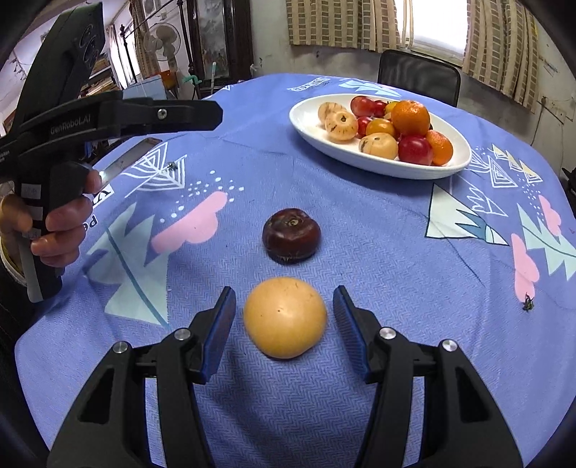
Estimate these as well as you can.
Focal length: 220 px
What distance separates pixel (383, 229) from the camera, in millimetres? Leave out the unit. 168
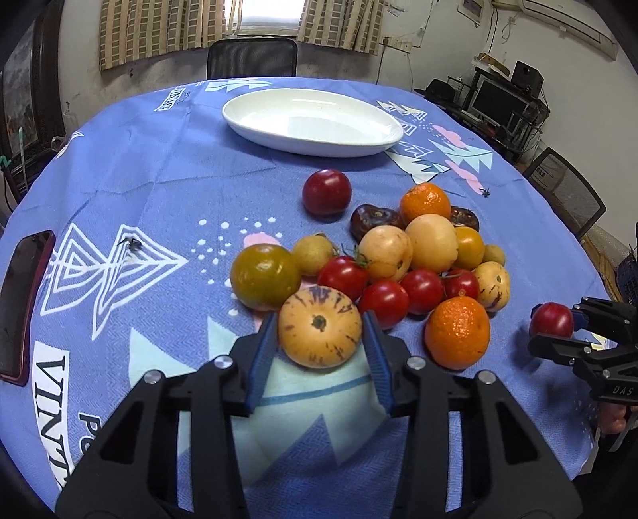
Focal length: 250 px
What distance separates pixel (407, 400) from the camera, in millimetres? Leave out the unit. 64
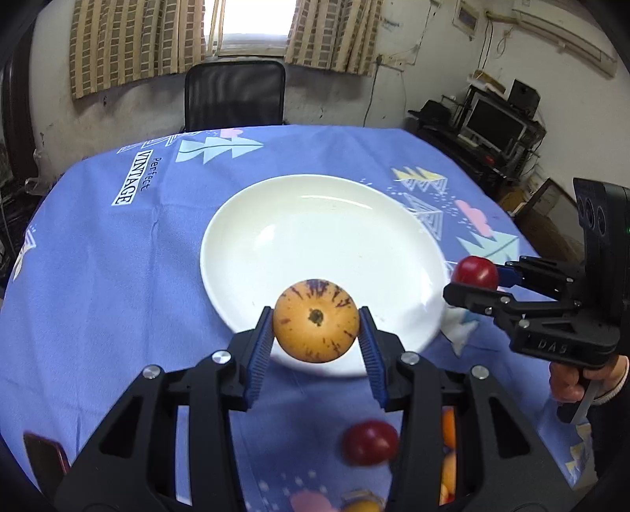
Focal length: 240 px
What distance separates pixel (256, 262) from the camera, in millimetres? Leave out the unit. 243
